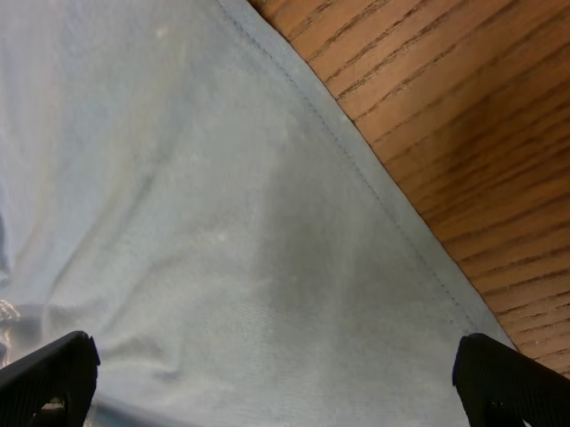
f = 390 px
gripper has to go right for the grey cloth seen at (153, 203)?
A. No
B. Yes
Answer:
A.
How much reach is still needed along the approach axis to get level with the grey cloth?
A. 24.1 cm
B. 10.9 cm
C. 7.3 cm
D. 16.2 cm
Answer:
B.
